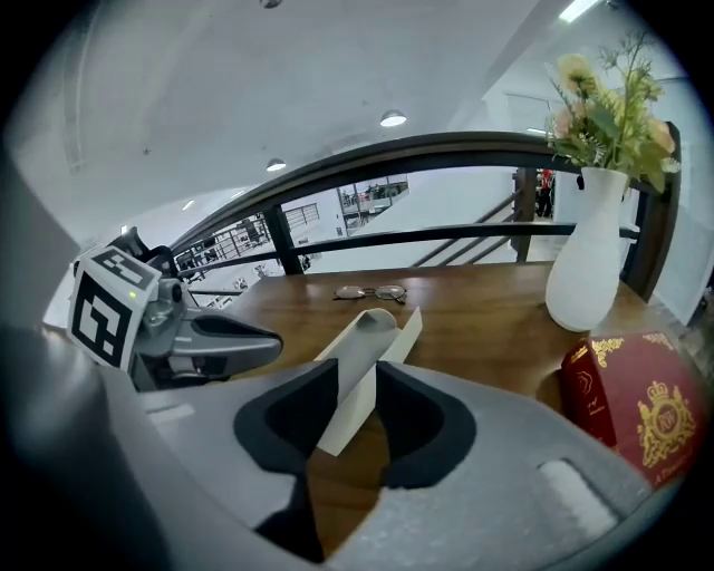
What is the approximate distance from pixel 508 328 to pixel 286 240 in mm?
609

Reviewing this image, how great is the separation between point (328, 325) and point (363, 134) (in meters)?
5.730

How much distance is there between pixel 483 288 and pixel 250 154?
5.285m

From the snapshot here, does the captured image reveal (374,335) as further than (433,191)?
No

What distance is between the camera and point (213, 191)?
3433 mm

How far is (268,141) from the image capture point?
3146 mm

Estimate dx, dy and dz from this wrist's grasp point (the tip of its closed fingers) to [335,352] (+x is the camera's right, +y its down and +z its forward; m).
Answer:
(-0.018, 0.028, 0.072)

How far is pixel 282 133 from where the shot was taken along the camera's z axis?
3.110 metres

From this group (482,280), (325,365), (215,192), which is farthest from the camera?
(215,192)

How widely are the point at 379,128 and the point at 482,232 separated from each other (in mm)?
5345

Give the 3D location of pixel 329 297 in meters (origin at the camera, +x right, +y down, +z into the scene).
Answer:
(-0.057, 0.033, 0.337)

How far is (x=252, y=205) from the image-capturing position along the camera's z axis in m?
0.487

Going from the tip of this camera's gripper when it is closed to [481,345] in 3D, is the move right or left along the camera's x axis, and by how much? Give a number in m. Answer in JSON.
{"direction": "right", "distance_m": 0.155}

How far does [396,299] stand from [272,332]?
197mm

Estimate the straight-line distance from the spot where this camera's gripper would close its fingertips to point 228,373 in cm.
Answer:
10.9

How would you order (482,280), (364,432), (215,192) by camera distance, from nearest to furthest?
(364,432) < (482,280) < (215,192)

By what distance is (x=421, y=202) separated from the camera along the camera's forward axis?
1.755 metres

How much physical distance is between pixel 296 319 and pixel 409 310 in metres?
0.198

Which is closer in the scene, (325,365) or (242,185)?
(325,365)

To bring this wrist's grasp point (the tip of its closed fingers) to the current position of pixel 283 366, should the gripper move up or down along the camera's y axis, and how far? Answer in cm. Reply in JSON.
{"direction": "down", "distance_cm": 6.3}

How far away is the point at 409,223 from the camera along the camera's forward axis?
184.2cm

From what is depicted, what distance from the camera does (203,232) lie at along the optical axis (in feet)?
2.064

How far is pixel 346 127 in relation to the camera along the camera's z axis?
3.609m

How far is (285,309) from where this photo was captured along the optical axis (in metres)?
0.328

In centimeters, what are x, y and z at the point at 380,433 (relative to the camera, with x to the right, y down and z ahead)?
(2.0, 13.1, 11.5)

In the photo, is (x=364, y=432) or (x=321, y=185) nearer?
(x=364, y=432)

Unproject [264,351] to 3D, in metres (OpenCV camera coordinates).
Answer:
(-0.087, 0.066, 0.139)
